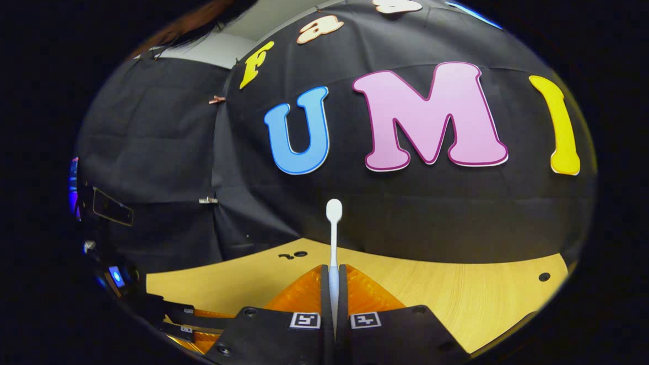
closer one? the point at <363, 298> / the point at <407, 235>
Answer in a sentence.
That would be the point at <363, 298>.
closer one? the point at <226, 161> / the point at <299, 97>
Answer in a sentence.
That would be the point at <299, 97>.
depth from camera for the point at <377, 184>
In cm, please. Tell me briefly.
Close to 46.7 cm.
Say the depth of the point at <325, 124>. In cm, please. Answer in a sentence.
The point at <325, 124> sits about 53.2 cm away.
